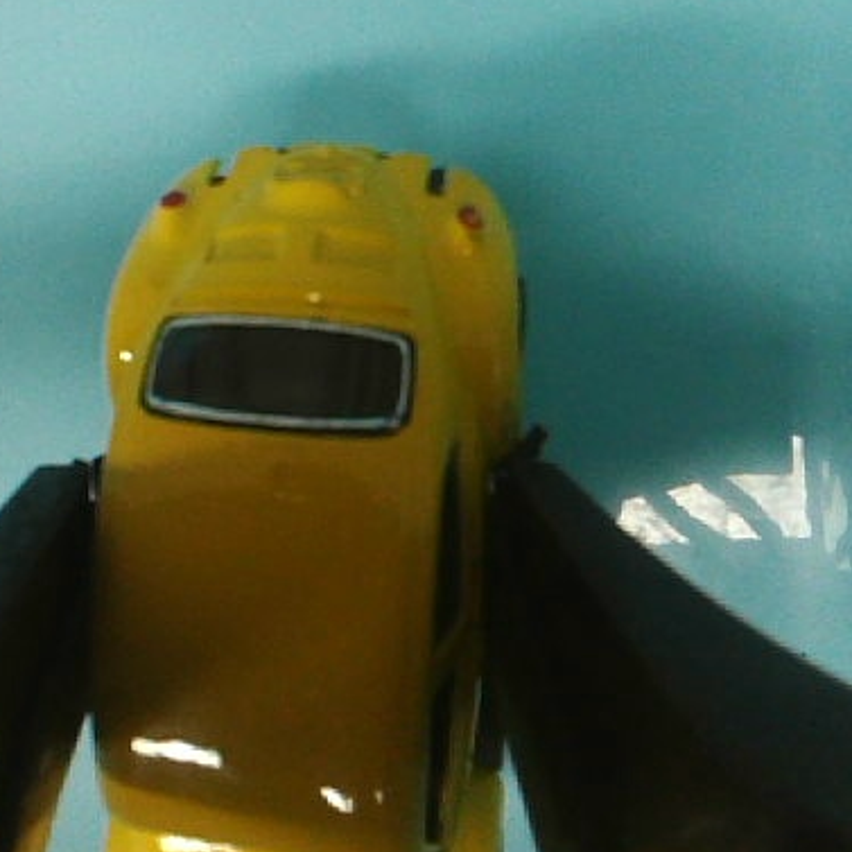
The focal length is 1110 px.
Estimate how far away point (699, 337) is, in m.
0.162
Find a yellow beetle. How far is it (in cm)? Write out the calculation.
Pixel: (315, 326)
Opposite edges: (99, 494), (483, 514)
Size in pixels = √((483 − 99)² + (514 − 494)²) = 385 px
Real size ≈ 3.9 cm
Distance from the camera = focal length × real size ÷ size in pixels = 1110 × 3.9 ÷ 385 = 11.2 cm
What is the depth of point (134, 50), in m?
0.172
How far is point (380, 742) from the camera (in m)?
0.098
